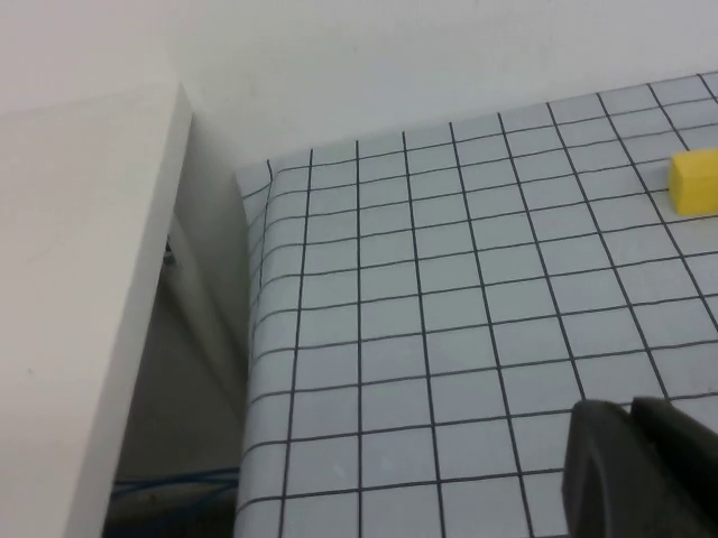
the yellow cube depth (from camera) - 0.54 m.
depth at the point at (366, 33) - 0.66 m.
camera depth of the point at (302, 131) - 0.72 m.
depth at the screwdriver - Screwdriver not visible.
